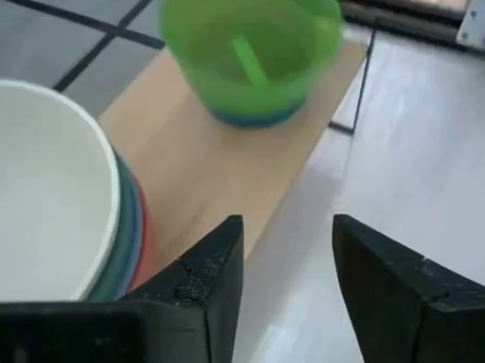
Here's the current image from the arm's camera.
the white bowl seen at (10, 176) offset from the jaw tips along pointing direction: 8 centimeters
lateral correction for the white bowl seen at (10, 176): left
